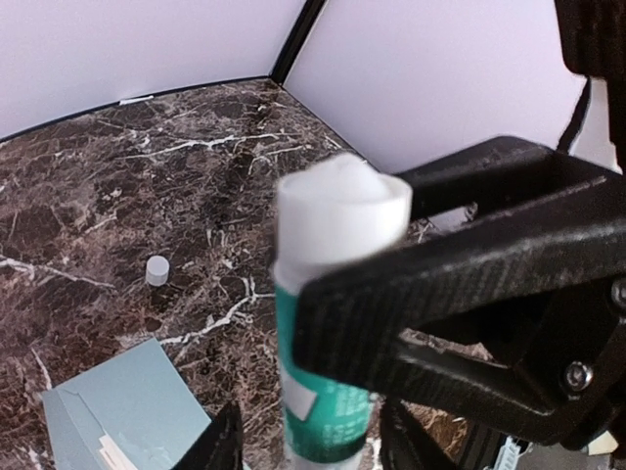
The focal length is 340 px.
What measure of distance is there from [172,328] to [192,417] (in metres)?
0.089

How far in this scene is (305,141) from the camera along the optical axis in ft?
1.965

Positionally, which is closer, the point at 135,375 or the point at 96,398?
the point at 96,398

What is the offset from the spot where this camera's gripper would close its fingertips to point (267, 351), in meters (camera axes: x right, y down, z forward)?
(-0.041, 0.064, 0.241)

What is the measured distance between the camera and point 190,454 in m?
0.062

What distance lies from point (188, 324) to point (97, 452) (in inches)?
6.12

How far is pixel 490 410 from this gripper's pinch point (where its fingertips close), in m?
0.055

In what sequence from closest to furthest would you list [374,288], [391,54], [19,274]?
[374,288]
[19,274]
[391,54]

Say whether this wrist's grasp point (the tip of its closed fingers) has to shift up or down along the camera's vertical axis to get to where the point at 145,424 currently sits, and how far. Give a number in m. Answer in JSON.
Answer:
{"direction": "down", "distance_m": 0.108}

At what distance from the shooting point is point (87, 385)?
0.760ft

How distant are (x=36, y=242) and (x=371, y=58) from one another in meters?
0.661

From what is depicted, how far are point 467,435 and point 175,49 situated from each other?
2.449ft

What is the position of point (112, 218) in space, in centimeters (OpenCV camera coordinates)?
(-21.9, -2.0, 34.1)

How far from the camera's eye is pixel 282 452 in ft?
0.894

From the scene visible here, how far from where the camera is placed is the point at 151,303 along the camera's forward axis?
1.010 ft

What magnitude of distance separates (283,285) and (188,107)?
0.552 metres

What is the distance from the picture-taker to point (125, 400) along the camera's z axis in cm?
24.0

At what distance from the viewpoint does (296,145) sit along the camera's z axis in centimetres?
57.9

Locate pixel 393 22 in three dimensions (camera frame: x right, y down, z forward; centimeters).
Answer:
(17.6, -42.4, 55.7)

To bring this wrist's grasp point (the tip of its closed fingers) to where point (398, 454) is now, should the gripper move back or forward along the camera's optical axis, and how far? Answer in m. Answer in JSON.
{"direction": "back", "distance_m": 0.022}

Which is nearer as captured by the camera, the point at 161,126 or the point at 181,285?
the point at 181,285

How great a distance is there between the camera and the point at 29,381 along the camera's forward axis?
0.676 ft

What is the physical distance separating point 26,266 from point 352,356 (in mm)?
360

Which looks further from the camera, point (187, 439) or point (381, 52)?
point (381, 52)

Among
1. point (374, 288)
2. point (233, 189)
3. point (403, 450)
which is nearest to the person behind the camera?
point (374, 288)

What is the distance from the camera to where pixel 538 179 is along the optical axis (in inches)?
3.08

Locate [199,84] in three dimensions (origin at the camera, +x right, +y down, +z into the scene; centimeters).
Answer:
(-20.9, -29.9, 59.5)
